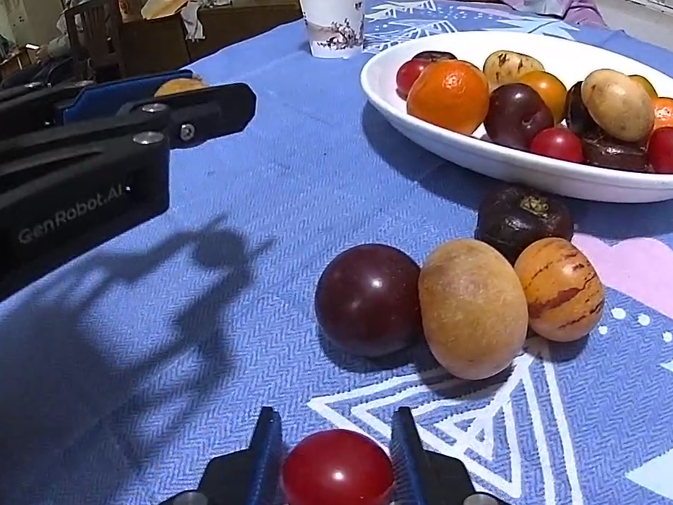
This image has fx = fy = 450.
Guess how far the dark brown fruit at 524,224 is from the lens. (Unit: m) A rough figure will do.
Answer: 0.17 m
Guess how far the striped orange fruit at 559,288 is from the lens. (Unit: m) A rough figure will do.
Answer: 0.13 m
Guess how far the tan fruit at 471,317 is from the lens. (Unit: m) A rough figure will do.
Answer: 0.12 m
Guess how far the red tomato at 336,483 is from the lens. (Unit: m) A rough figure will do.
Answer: 0.11 m
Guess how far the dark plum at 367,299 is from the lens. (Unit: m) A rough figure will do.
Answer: 0.14 m
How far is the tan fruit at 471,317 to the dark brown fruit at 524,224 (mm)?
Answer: 72 mm
